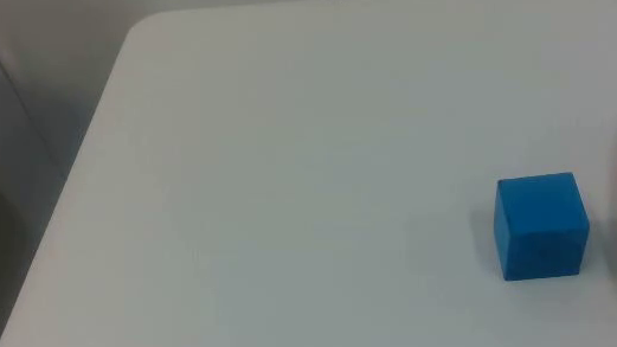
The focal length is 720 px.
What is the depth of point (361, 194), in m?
0.563
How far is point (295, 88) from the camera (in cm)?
66.2
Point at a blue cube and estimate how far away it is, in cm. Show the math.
Pixel: (541, 226)
Edges: (536, 175), (546, 278)
Apparent size = √((546 − 536)² + (278 − 175)²) = 103 px
Real size ≈ 6.9 cm
Distance from the camera = focal length × real size / apparent size = 720 × 6.9 / 103 = 48.2 cm
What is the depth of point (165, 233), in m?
0.563
